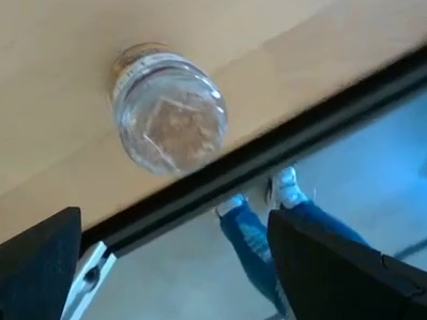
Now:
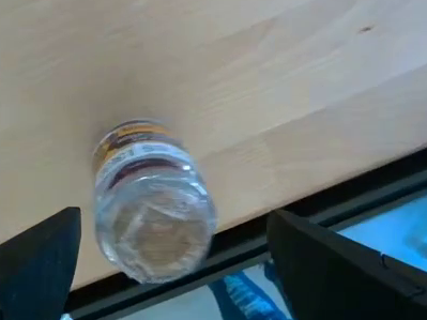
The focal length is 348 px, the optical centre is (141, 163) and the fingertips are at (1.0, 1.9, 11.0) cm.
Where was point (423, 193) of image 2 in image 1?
[425, 88]
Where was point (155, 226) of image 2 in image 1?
[173, 121]
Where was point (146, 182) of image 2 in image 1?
[160, 83]
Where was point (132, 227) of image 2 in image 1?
[152, 124]
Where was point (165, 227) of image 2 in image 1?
[182, 121]
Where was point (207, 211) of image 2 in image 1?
[218, 106]
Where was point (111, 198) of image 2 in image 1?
[130, 105]
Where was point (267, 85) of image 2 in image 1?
out of view
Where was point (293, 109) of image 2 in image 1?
[291, 16]
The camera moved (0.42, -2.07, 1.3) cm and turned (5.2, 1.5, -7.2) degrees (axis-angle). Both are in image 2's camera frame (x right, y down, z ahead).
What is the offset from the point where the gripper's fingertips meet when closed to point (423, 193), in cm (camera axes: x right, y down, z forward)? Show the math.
In image 1: (425, 88)
Lens distortion: small
Without the rotation = (425, 88) rotated by (-5.2, -1.5, 7.2) degrees = (412, 156)
Shift in y = 156 - 193 = -37 px
Pixels from centre = 156 - 163 = -7 px
Depth = (focal length * move down - pixels from centre * move ahead) / shift = (348 * (-2.07) - (-7) * 1.3) / (-37) = (-720.36 - (-9.1)) / (-37) = -711.26 / (-37) = 19.2 cm
Right of the camera: about 15.8 cm
Down from the camera: about 1.7 cm
From the fingertips = (right, down, depth) - fingertips = (15.8, 1.7, 19.2) - (1.0, 1.9, 11.0) = (14.8, -0.2, 8.2) cm
Is that point where the fingertips would close? no
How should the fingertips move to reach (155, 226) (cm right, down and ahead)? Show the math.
In image 1: (173, 121)
Lens distortion: small
Without the rotation = (173, 121) rotated by (-5.2, -1.5, 7.2) degrees = (167, 156)
Shift in y = 156 - 226 = -70 px
Pixels from centre = 156 - 163 = -7 px
Depth = (focal length * move down - pixels from centre * move ahead) / shift = (348 * (-2.07) - (-7) * 1.3) / (-70) = (-720.36 - (-9.1)) / (-70) = -711.26 / (-70) = 10.2 cm
Right of the camera = (x - centre x) * depth / focal length = (155 - 141) * 10.2 / 348 = 0.4 cm
Down from the camera = (y - centre y) * depth / focal length = (226 - 163) * 10.2 / 348 = 1.8 cm
From the fingertips = (right, down, depth) - fingertips = (0.4, 1.8, 10.2) - (1.0, 1.9, 11.0) = (-0.6, -0.1, -0.8) cm
Is that point where the fingertips would close? yes
